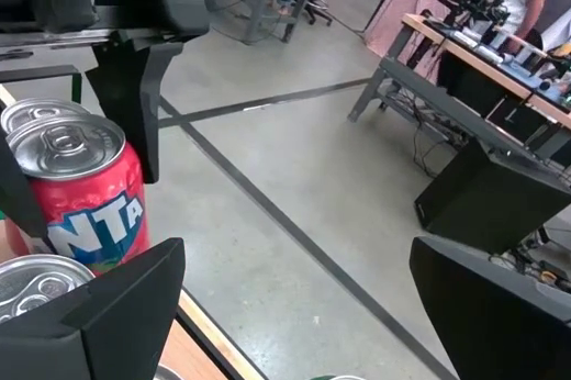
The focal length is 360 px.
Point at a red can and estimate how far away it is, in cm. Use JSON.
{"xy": [73, 152], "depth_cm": 16.7}
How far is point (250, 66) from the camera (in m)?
2.822
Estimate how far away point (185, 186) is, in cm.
165.1
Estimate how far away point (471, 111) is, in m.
2.273
